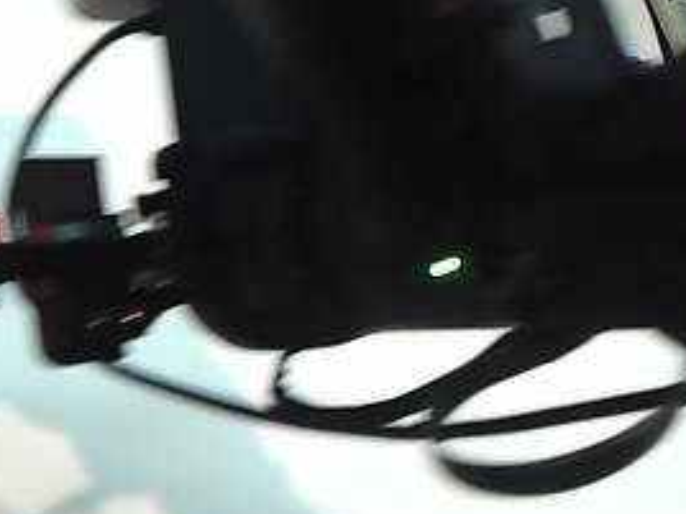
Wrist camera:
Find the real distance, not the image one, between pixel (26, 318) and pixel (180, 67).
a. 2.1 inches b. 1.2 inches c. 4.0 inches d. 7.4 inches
d.
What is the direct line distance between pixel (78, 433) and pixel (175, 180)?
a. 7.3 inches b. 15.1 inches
a.
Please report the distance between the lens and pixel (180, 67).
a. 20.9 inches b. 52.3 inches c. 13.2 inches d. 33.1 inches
c.
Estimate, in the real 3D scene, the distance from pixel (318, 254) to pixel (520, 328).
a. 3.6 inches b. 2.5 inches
b.
